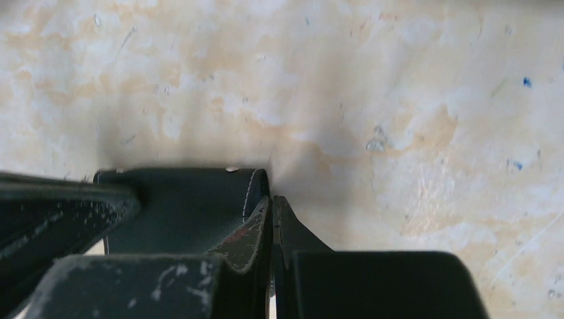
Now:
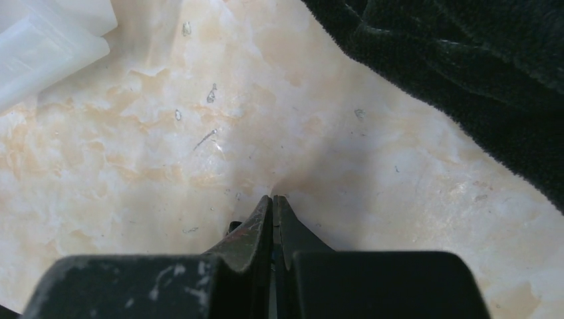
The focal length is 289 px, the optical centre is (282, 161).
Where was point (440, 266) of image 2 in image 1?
on the gripper
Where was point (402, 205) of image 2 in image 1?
[320, 55]
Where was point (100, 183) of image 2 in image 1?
[34, 115]
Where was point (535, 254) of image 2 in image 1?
[448, 74]
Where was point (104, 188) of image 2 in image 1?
[38, 119]
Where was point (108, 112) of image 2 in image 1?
[28, 36]
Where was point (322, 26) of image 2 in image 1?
out of view
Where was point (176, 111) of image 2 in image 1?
[95, 17]
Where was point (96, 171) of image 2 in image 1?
[28, 103]
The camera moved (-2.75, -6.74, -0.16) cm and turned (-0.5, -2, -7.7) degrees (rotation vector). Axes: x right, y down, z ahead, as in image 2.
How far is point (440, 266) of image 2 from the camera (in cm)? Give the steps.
Same point in image 1: it moves with the camera, so can't triangulate
Depth by eye ≈ 3.3 cm
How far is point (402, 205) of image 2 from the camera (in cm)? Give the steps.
Same point in image 1: (320, 55)
Lens distortion: small
With the camera's turn undone = (320, 55) rotated by (0.5, 2, 7.7) degrees = (345, 58)
Disparity in y = 58 − 205 = -147 px
Pixels from centre = 58 − 161 = -103 px
Depth = (focal length × move down − pixels from centre × move ahead) / disparity = (289 × (-6.74) − (-103) × (-0.16)) / (-147) = (-1947.86 − 16.48) / (-147) = -1964.34 / (-147) = 13.4 cm
